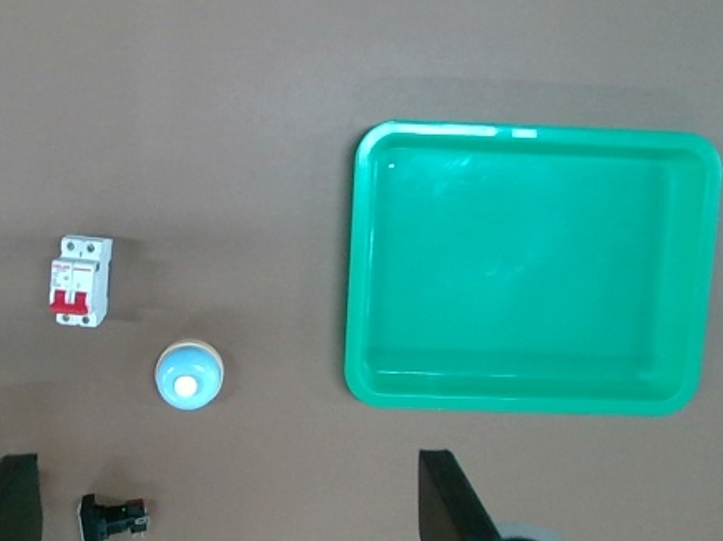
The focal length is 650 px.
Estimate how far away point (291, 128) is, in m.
0.597
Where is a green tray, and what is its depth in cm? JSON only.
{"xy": [531, 264], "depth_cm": 61.2}
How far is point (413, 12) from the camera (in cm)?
58.6
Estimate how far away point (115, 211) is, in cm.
60.3
